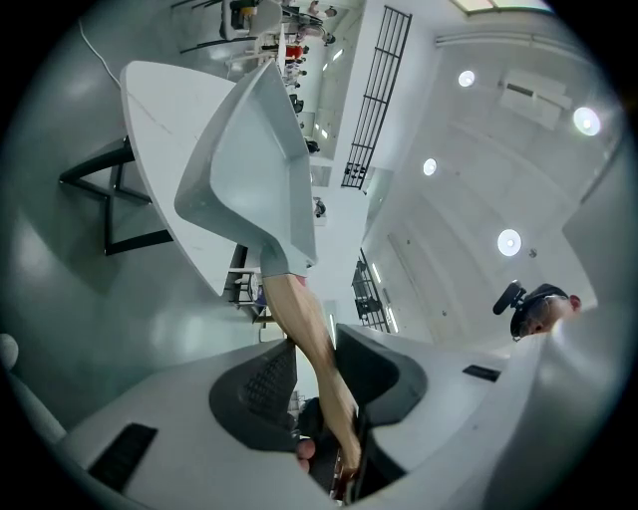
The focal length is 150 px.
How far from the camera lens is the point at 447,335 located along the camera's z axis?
3.621m

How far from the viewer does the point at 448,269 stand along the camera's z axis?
12.432 feet

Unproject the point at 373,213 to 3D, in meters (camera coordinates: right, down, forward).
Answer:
(2.469, -1.860, 6.528)

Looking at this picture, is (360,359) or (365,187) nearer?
(360,359)

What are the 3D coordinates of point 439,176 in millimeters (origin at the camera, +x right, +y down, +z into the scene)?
(3684, -2389, 3602)

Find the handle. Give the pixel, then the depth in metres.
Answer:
(309, 329), 0.098 metres

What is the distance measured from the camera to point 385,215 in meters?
6.144

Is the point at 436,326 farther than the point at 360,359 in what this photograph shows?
Yes

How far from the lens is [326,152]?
15.018ft

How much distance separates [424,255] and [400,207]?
2149mm

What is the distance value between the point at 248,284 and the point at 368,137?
5.203 metres

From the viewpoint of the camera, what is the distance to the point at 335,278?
9.699ft

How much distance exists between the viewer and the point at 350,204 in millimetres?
4215

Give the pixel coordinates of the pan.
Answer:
(249,169)

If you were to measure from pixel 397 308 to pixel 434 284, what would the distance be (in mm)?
2095

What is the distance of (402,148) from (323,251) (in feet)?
15.283

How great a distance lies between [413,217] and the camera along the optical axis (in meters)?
5.028

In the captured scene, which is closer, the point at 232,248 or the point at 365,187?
the point at 232,248

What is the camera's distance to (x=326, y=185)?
16.825 feet
